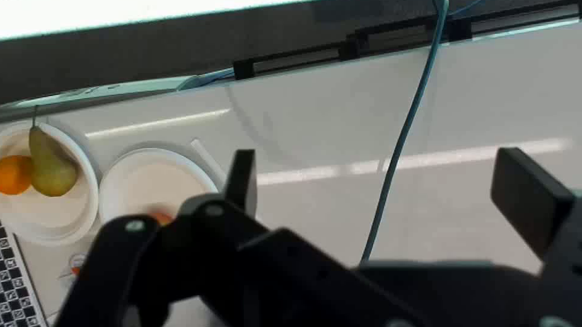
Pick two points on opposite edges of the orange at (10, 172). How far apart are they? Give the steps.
Real size ≈ 5.9 cm
Opposite edges: (10, 156), (10, 194)
Apparent size = 194 − 156 = 38 px
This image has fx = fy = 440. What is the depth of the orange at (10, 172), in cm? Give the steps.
Depth = focal length × real size ÷ apparent size = 440 × 5.9 ÷ 38 = 68.3 cm
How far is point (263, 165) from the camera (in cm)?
67.7
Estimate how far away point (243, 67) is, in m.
0.68
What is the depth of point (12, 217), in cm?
75.4
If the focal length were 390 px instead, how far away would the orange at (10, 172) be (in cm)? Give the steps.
Depth = focal length × real size ÷ apparent size = 390 × 5.9 ÷ 38 = 60.6 cm
